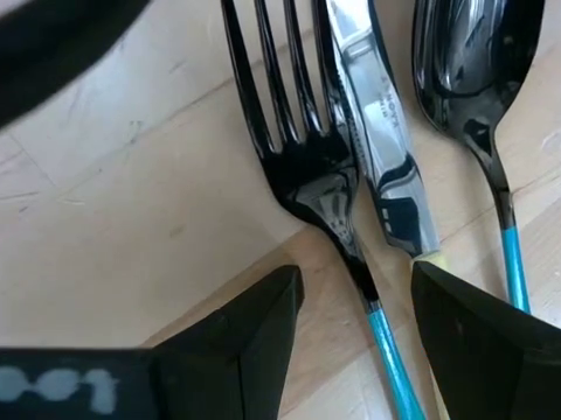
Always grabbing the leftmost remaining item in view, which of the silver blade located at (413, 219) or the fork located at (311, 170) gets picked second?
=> The silver blade.
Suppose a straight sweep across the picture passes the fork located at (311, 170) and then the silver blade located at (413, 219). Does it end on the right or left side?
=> Right.
